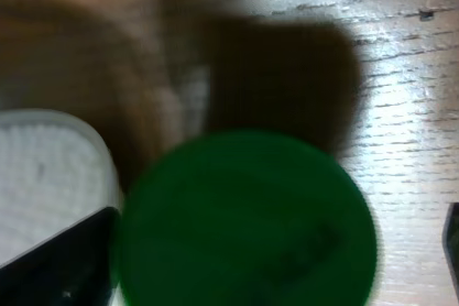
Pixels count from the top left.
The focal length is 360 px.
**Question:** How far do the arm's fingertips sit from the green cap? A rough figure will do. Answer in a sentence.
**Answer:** I'd put it at 0.02 meters.

